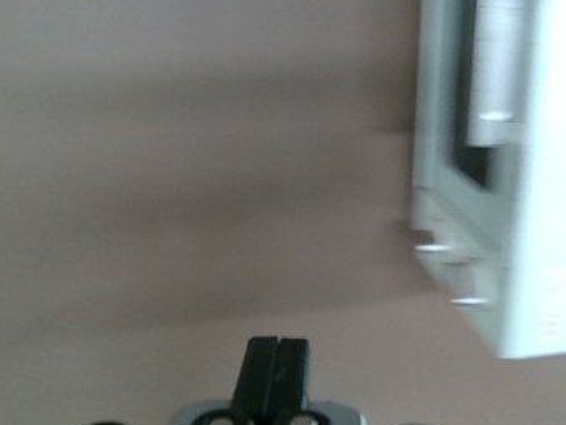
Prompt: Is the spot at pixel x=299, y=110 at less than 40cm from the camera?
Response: nope

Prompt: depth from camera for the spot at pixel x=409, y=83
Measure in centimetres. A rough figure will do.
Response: 55cm

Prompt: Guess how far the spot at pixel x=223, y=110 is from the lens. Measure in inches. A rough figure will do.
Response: 21in

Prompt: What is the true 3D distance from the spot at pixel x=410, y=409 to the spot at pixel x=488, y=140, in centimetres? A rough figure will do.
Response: 39cm

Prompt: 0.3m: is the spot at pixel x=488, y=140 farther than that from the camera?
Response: yep

